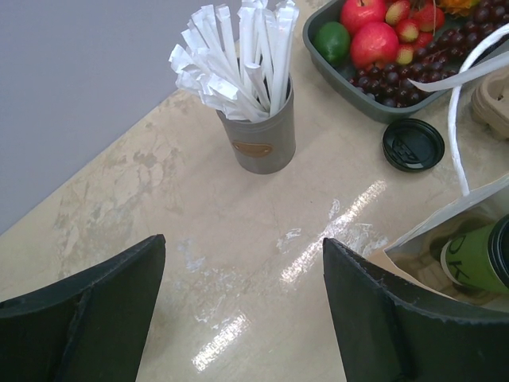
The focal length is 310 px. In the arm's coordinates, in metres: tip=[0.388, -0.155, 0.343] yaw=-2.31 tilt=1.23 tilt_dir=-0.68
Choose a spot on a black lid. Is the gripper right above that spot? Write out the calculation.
Black lid: pixel (414, 147)
Going straight down, the gripper lands at: (287, 294)
Error right in the picture ≈ 0.209 m
Error up in the picture ≈ 0.219 m
Picture right, in the arm's axes = (cos(yaw), sin(yaw)) = (cos(-2.31), sin(-2.31)) = (-0.674, -0.739)
Picture up, in the arm's axes = (-sin(yaw), cos(yaw)) = (0.739, -0.674)
Move = error right × picture right + error up × picture up = 0.209 × (-0.674, -0.739) + 0.219 × (0.739, -0.674) = (0.021, -0.302) m
New position = tip + move = (0.388, -0.155) + (0.021, -0.302) = (0.409, -0.457) m
Length of the move = √(0.021² + (-0.302)²) = 0.303 m
Lined up (within 0.02 m)? 0.303 ≥ 0.02, so no
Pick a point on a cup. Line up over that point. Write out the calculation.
Cup: pixel (264, 145)
Going straight down, the gripper lands at: (287, 294)
Error right in the picture ≈ -0.019 m
Error up in the picture ≈ 0.187 m
Picture right, in the arm's axes = (cos(yaw), sin(yaw)) = (cos(-2.31), sin(-2.31)) = (-0.674, -0.739)
Picture up, in the arm's axes = (-sin(yaw), cos(yaw)) = (0.739, -0.674)
Move = error right × picture right + error up × picture up = -0.019 × (-0.674, -0.739) + 0.187 × (0.739, -0.674) = (0.151, -0.112) m
New position = tip + move = (0.388, -0.155) + (0.151, -0.112) = (0.539, -0.267) m
Length of the move = √(0.151² + (-0.112)²) = 0.188 m
Lined up before moving (within 0.02 m)? 0.188 ≥ 0.02, so no
